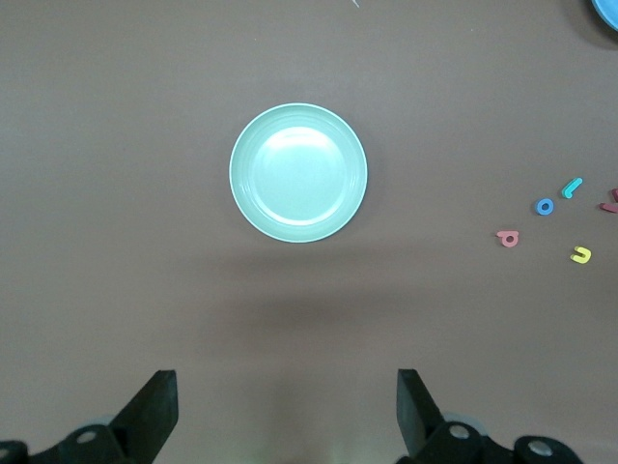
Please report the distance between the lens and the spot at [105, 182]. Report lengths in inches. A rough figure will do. around 22 inches
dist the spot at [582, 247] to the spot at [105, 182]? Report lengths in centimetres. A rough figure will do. around 74 centimetres
